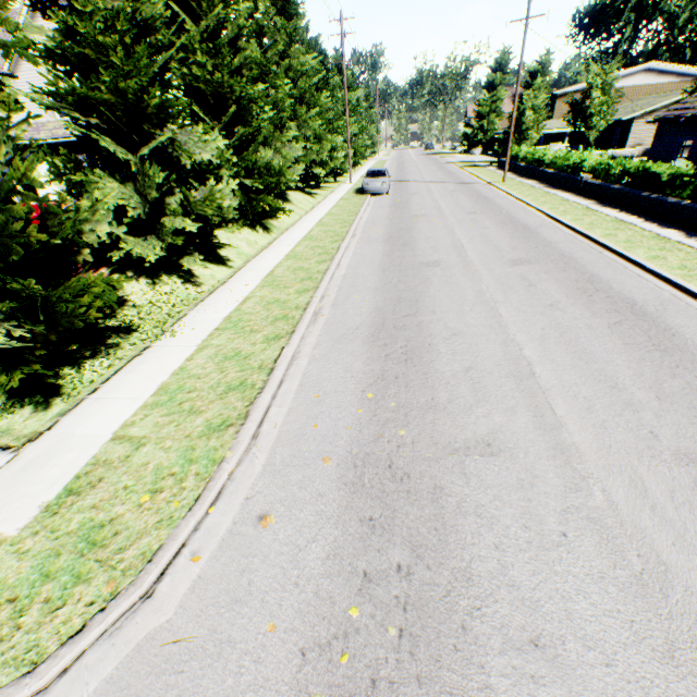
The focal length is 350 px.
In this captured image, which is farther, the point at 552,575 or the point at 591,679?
the point at 552,575

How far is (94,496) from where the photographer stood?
4.27m

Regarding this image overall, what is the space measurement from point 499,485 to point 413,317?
4.59 meters

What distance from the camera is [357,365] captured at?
654 centimetres

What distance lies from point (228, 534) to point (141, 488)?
1385mm

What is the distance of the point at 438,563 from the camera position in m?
3.42

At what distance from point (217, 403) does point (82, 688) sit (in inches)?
134

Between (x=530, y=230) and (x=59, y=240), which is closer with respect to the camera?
(x=59, y=240)

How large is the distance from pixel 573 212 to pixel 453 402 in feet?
49.2

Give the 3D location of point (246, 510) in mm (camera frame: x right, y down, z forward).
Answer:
(-1186, 1883, 4059)

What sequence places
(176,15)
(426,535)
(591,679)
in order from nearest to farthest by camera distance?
(591,679) < (426,535) < (176,15)

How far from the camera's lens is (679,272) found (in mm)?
8961

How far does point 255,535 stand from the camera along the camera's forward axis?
3.78 meters

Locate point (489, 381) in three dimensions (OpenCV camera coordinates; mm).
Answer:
(2355, 555, 5820)

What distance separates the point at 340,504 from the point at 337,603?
1020mm

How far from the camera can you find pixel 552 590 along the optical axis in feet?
10.3

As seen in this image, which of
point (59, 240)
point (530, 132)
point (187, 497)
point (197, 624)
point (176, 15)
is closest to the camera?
point (197, 624)

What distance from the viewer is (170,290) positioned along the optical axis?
9750 millimetres

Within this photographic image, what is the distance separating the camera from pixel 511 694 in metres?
2.58

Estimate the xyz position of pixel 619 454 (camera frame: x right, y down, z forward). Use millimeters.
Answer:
(3397, 1333, 4375)

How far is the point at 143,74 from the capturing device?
26.0ft

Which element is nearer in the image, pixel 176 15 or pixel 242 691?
pixel 242 691

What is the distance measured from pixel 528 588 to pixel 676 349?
5691mm
